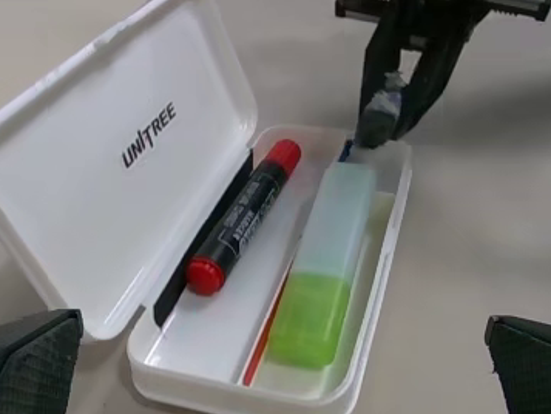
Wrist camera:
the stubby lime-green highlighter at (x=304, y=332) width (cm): 2.5
